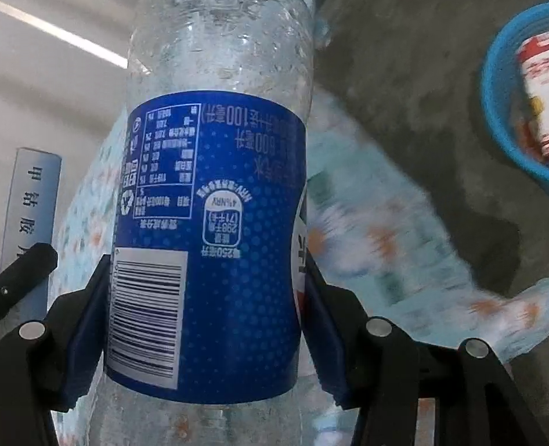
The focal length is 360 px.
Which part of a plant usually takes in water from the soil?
The roots
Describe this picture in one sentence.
A close-up view shows a clear bottle with a blue label in front of black gripper parts, above a pale blue patterned surface with dark grey ground beside it.
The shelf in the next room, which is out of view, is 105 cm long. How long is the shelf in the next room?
The shelf in the next room is 105 cm long.
If I drew a straight line from the floor at pixel (x=410, y=33) to pixel (x=280, y=298), how long would it be?
Approximately 884mm.
i need the depth for pixel (x=299, y=331)
Its depth is about 102mm.
Estimate how far from the lens pixel (x=81, y=88) is.
Approximately 1079mm.
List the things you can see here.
Clear bottle with blue label, black gripper parts, pale blue patterned surface, dark grey ground, part of a blue-rimmed round object
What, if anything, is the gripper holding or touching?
It seems to be holding a clear bottle with a dark blue label between its black fingers.
